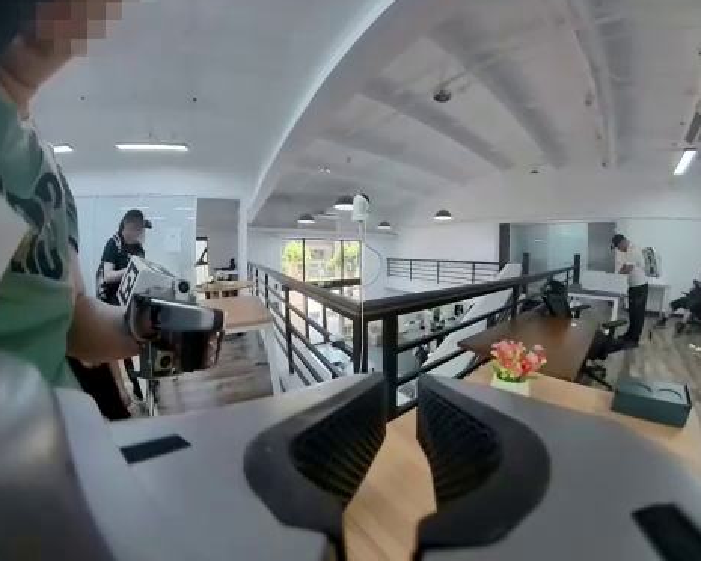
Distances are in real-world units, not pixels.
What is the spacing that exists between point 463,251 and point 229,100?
6.980 meters

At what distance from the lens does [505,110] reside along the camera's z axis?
2.663m

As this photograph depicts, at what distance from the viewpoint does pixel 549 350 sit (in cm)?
83.4

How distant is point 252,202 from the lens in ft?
13.727

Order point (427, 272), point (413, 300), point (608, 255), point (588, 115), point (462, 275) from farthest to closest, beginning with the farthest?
point (427, 272)
point (462, 275)
point (608, 255)
point (588, 115)
point (413, 300)

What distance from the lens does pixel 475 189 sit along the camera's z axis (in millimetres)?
5930

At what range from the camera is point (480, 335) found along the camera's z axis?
3.910ft

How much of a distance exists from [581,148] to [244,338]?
7.170 m

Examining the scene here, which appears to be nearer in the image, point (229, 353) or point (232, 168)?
point (229, 353)

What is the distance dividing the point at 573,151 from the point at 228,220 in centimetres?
790.3

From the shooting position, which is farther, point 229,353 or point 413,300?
point 229,353

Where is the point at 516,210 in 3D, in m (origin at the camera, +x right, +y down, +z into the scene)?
(4.516, -1.946, 5.034)

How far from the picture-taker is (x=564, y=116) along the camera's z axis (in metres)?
2.114

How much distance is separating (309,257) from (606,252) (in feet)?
28.553

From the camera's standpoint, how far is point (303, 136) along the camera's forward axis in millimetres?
1672

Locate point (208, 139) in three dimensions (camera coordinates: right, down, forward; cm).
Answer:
(-304.7, -278.6, 402.2)

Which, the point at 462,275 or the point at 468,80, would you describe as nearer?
the point at 468,80

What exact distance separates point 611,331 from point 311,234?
726.6 centimetres

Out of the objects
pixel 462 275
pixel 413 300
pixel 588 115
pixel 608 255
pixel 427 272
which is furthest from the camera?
pixel 427 272

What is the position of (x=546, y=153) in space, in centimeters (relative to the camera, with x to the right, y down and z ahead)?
(399.1, -270.7, 322.4)

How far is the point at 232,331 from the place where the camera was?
1.487m

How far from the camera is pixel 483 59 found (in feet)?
5.663

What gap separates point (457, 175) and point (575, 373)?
6573mm
